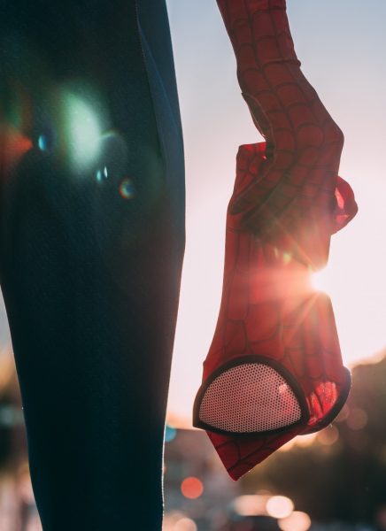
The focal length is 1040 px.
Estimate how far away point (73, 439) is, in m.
0.884
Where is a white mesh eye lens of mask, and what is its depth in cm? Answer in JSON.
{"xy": [250, 400], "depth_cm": 97.5}
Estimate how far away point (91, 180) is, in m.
0.904
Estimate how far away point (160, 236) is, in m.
0.923
